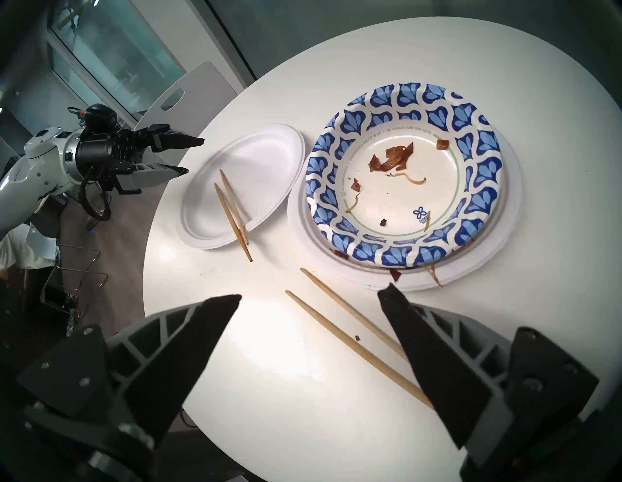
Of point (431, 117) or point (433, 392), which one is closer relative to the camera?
point (433, 392)

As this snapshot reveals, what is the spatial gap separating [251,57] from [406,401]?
1.384 meters

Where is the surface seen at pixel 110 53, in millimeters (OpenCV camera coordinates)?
(-2564, -2371, 2300)

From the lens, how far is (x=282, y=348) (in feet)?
0.767

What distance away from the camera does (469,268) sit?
18.1 centimetres

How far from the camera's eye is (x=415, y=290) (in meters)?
0.209

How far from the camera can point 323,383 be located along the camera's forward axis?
0.202m

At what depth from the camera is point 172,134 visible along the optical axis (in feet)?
1.131

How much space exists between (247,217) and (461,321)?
1.028 feet

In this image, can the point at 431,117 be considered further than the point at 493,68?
No

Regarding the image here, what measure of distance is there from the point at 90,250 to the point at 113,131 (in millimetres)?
3120

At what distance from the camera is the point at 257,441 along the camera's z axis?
195mm

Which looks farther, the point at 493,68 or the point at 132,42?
the point at 132,42

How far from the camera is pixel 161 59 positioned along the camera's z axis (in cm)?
230.4

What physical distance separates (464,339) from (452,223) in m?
0.150

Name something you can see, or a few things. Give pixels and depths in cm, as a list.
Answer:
- wider white plate (462, 271): 18.2 cm

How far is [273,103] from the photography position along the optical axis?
1.669 ft

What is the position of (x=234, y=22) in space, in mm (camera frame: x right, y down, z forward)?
(-324, -945, 893)
